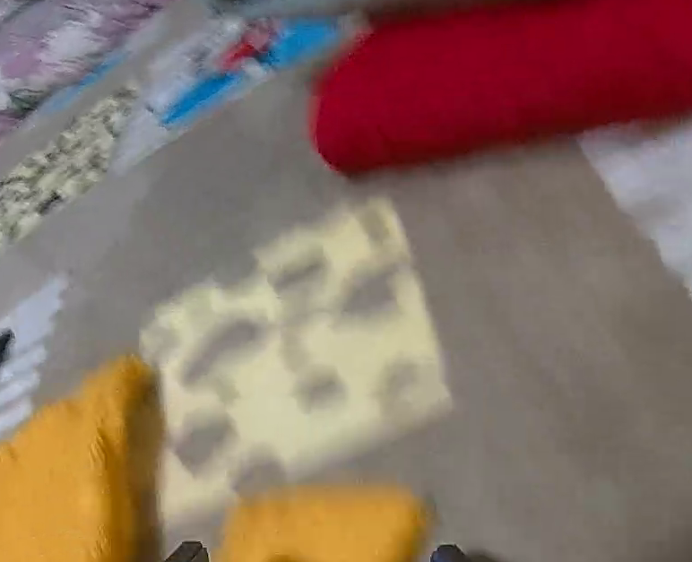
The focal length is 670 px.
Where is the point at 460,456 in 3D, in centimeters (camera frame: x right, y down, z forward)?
(3.4, 5.1, 18.9)

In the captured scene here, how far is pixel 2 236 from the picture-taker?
0.651m

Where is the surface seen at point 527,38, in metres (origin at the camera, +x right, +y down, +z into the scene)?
(0.072, -0.099, 0.250)

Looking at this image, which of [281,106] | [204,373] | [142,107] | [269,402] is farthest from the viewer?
[142,107]

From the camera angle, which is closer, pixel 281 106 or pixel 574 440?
pixel 574 440

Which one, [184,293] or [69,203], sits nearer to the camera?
[184,293]

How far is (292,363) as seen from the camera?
0.841ft

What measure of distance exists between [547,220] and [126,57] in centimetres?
88.8

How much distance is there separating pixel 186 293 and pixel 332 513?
0.593ft

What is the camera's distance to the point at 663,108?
232 mm

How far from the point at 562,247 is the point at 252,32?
51.1 centimetres

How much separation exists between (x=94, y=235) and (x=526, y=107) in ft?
1.110

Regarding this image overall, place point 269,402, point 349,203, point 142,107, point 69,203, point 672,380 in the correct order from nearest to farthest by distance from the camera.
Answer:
point 672,380 < point 269,402 < point 349,203 < point 69,203 < point 142,107

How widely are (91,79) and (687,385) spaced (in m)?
1.051

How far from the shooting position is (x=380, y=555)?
0.166 m

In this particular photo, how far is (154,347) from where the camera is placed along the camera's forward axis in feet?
1.041

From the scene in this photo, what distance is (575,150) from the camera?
26.1 cm

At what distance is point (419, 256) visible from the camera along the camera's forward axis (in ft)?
0.863

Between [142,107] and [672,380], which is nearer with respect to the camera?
[672,380]

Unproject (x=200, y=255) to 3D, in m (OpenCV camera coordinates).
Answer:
(-0.079, -0.015, 0.358)

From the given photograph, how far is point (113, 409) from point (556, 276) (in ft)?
0.616

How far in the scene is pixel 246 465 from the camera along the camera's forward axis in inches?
9.07

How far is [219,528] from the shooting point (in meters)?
0.215
